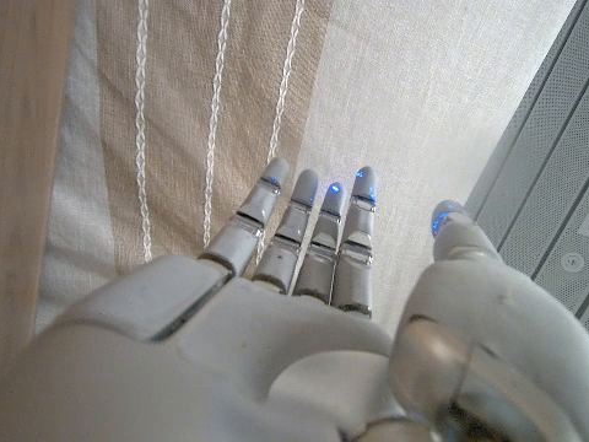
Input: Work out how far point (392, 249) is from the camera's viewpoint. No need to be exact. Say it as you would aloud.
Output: sixty-seven centimetres
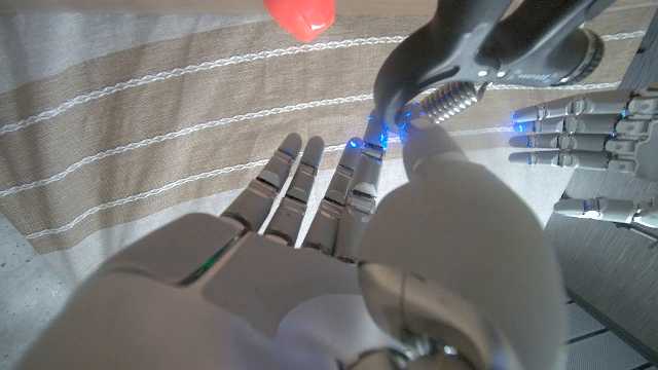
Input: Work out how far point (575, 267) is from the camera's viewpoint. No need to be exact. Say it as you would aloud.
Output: one hundred fifty-seven centimetres
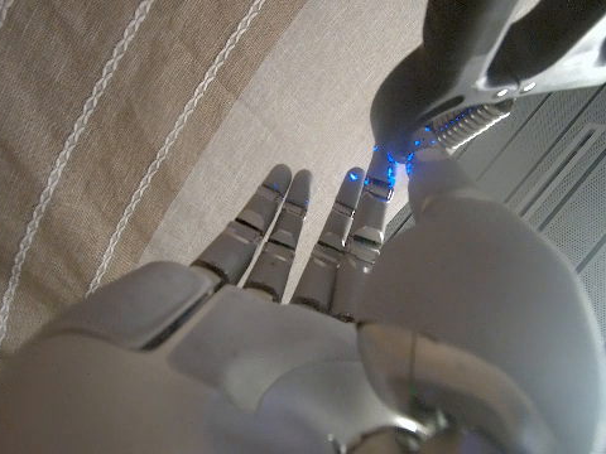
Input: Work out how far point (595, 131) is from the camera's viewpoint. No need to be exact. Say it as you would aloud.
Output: one hundred seventeen centimetres
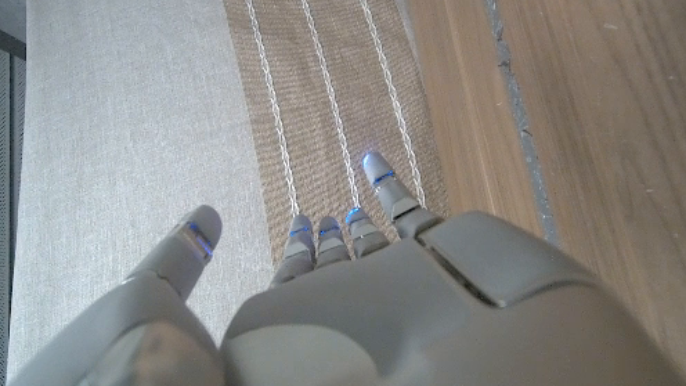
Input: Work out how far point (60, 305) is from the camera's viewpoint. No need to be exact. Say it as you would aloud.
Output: fifty-one centimetres
